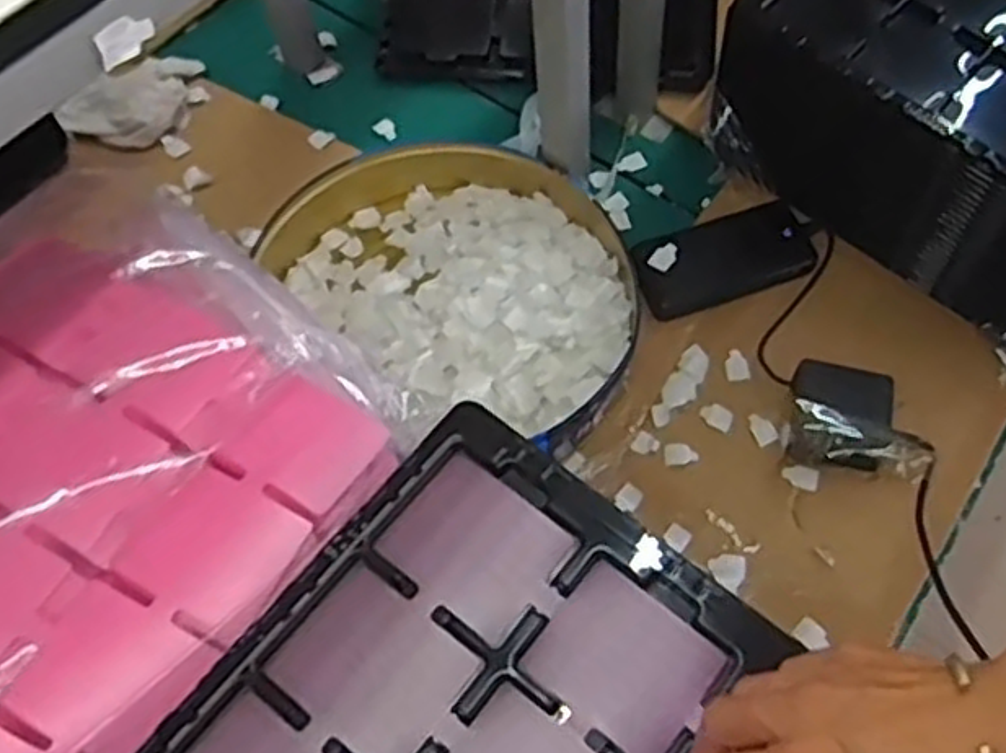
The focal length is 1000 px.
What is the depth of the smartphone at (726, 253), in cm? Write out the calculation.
Edge pixels: (639, 288), (813, 228)
Physical size across the line of sight ≈ 16.3 cm
Size in the image = √((813 - 639)² + (288 - 228)²) = 184 px
Distance = focal length × physical size / size in the image = 1000 × 16.3 / 184 = 88.6 cm
